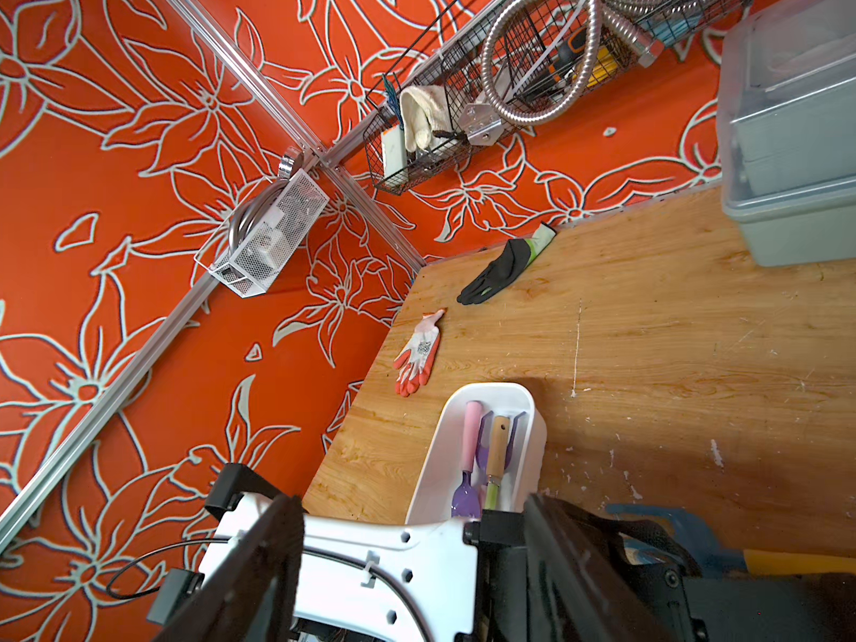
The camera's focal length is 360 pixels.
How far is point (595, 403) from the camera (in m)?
0.49
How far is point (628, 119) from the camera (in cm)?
59.4
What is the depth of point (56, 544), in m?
0.58
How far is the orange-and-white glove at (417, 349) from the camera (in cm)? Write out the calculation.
Real span ≈ 19.7 cm
Edges: (403, 396), (428, 314)
Span in pixels = √((428 − 403)² + (396 − 314)²) = 86 px
Distance = focal length × real span / span in pixels = 360 × 19.7 / 86 = 82.5 cm
